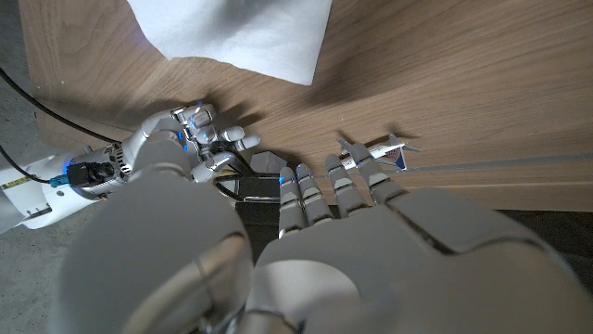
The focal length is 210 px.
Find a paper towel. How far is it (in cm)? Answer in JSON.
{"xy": [260, 35], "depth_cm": 17.5}
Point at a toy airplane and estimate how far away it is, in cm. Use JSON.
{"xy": [385, 151], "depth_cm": 27.2}
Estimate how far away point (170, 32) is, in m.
0.179
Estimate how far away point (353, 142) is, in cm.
31.0
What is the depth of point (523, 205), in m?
0.409
